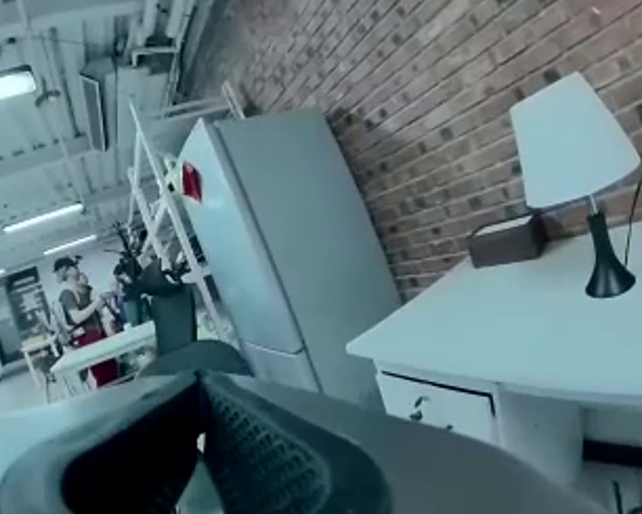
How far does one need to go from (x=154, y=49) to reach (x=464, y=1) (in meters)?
1.862

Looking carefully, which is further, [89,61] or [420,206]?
[89,61]

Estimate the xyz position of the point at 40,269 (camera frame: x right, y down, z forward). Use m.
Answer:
(-3.688, 0.304, 3.169)

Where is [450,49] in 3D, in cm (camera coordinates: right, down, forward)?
(44.0, -60.7, 89.3)

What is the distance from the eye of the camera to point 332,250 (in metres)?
1.198

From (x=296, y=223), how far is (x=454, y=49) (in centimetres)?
75.7

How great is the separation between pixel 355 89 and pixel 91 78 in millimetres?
1903

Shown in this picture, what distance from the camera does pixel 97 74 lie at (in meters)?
1.655

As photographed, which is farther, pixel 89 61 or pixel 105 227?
pixel 105 227

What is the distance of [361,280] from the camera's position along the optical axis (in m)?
1.267

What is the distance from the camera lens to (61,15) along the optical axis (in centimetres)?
106.5

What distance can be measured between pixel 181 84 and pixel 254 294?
2171 millimetres

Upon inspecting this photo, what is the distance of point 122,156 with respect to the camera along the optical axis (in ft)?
10.054

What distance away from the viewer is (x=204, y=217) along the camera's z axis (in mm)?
1222

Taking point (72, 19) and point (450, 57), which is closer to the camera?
point (450, 57)

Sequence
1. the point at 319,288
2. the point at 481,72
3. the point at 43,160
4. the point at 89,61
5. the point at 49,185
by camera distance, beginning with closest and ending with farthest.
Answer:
the point at 481,72
the point at 319,288
the point at 89,61
the point at 43,160
the point at 49,185

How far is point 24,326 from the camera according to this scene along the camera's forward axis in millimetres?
2982

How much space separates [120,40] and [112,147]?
1354 millimetres

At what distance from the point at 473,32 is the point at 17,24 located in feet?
7.127

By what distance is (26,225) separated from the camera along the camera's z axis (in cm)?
283.1

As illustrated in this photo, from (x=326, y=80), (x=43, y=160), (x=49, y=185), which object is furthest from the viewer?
(x=49, y=185)

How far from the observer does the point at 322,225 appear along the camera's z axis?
1184 millimetres

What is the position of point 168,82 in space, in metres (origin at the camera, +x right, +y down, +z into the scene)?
(-1.139, -1.406, 2.082)
